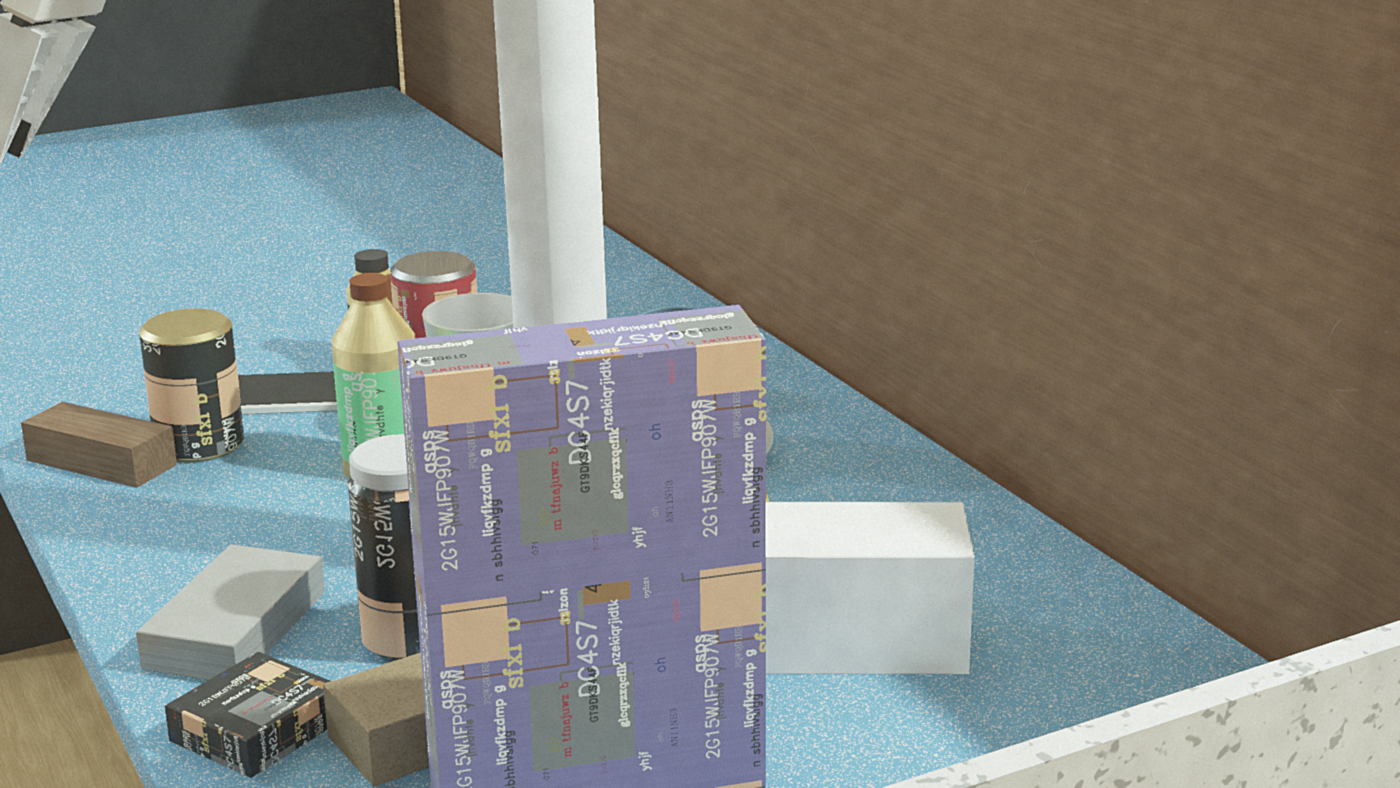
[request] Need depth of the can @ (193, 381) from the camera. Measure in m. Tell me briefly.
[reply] That's 1.67 m.
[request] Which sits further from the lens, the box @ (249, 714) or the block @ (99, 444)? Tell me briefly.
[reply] It would be the block.
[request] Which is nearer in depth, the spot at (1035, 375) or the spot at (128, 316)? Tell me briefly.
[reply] The spot at (1035, 375) sits closer.
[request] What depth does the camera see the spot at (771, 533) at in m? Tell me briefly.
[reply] 1.38 m from the camera.
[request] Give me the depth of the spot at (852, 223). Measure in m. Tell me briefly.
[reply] Approximately 1.82 m.
